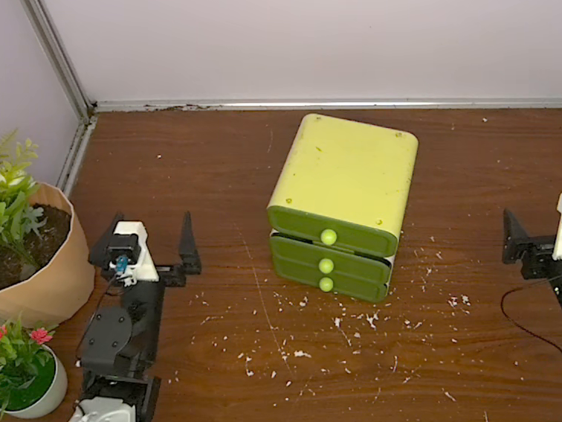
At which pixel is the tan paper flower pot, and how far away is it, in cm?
(42, 279), 77.7 cm
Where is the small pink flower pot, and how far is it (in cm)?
(21, 371), 78.4 cm
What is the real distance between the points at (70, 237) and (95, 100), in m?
0.55
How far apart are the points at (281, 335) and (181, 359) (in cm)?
16.7
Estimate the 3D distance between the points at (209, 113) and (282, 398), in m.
0.66
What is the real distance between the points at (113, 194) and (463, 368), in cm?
74.4
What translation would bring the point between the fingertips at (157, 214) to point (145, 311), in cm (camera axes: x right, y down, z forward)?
0.9, 11.5, -8.6
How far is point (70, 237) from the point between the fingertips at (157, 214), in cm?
15.2
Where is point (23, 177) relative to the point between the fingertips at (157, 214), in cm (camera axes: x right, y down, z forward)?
-17.9, -5.5, -2.6
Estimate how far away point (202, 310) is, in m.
0.94
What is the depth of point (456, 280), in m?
0.96
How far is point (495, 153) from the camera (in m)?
1.16
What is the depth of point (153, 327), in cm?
69.6
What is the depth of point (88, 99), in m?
1.27
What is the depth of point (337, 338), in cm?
89.7
